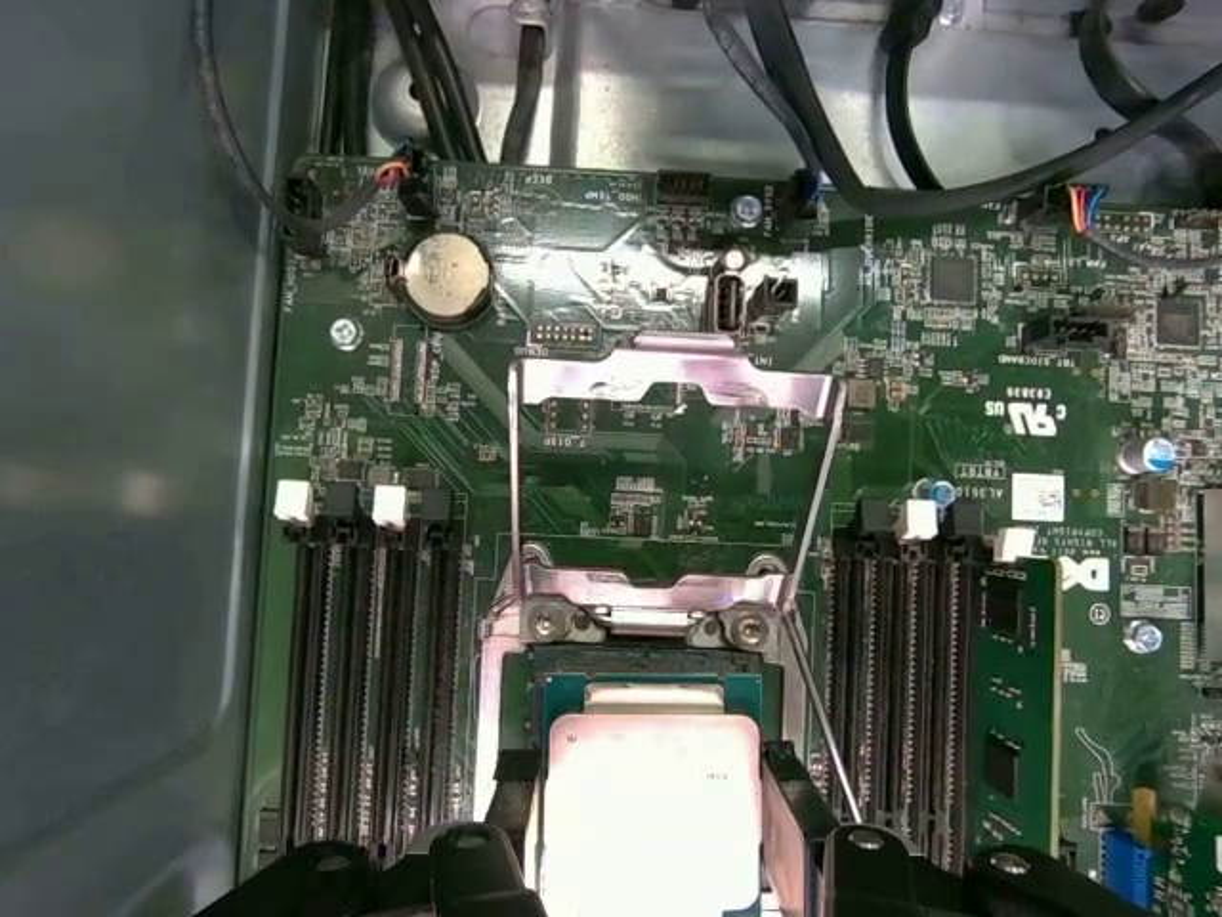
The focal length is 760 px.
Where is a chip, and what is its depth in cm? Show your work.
Location: (1177, 314)
Endpoints: (1179, 297), (1179, 346)
Size in the image = 346 - 297 = 49 px
Actual size ≈ 1.2 cm
Depth = focal length × actual size / size in the image = 760 × 1.2 / 49 = 18.6 cm
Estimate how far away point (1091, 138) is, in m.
0.20
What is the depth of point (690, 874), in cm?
13.8
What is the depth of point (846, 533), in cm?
17.8
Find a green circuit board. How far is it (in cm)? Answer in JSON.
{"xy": [659, 488], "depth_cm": 18.0}
